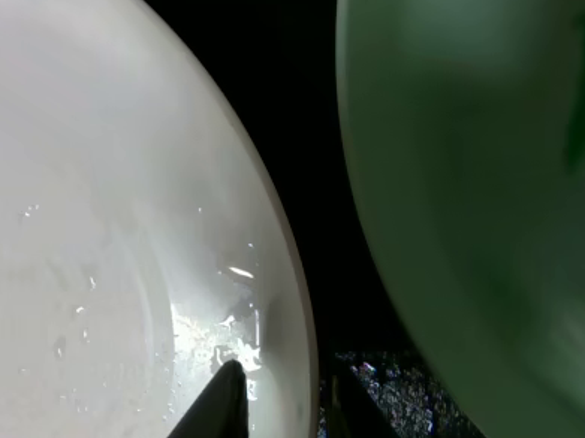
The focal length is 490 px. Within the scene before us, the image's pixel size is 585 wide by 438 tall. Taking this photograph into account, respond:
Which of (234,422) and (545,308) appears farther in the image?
(545,308)

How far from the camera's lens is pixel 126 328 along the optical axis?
0.351 ft

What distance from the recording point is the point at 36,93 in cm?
10.0

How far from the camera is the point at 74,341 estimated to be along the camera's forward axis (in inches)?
4.35

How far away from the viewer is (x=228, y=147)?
0.091 meters

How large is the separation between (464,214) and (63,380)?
0.319 ft

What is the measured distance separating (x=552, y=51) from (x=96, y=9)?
0.083 meters

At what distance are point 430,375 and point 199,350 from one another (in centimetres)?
5.0

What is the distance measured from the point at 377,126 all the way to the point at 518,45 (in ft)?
0.086

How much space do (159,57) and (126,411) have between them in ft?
0.258

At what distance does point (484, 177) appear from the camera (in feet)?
0.286

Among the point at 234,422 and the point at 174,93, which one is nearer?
the point at 234,422

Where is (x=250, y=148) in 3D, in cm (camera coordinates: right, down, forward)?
(-0.8, -1.3, 9.0)

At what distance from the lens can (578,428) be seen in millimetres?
93

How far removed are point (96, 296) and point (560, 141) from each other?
9.8 cm

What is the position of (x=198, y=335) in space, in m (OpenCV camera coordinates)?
(-0.020, 0.025, 0.103)

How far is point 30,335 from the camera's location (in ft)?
0.369

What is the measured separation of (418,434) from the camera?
109 mm

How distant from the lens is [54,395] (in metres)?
0.114

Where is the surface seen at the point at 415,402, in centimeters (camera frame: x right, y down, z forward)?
(2.7, 4.1, 10.8)

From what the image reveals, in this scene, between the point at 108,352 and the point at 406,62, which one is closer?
the point at 406,62
